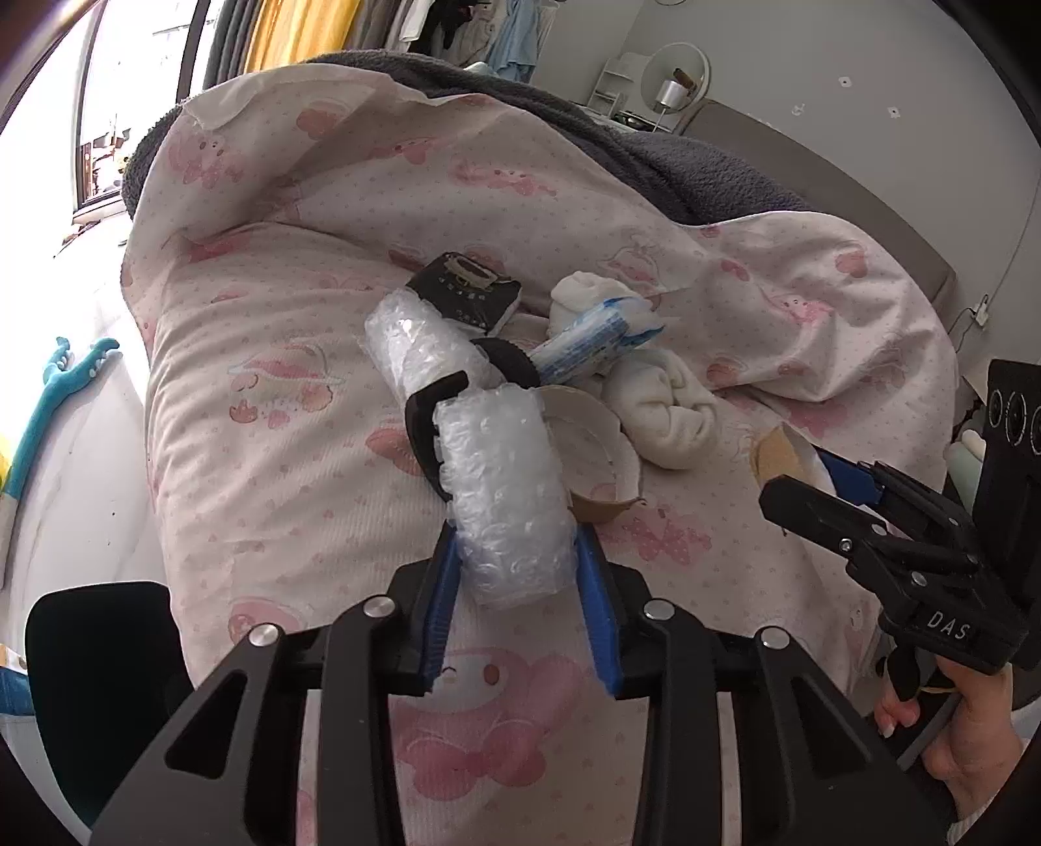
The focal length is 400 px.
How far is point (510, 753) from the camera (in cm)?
8.7
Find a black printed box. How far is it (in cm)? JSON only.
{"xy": [466, 293], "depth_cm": 21.1}
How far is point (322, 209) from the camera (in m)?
0.234
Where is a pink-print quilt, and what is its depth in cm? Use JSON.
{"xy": [272, 390], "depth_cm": 14.7}
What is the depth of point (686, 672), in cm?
5.8
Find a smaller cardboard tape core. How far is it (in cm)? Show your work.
Position in the image: (598, 457)
Edge pixels: (576, 388), (615, 517)
Span in the image = √((615 − 576)² + (517 − 388)²) = 135 px
Real span ≈ 5.2 cm
Depth = focal length × real span ÷ span in the image = 400 × 5.2 ÷ 135 = 15.4 cm
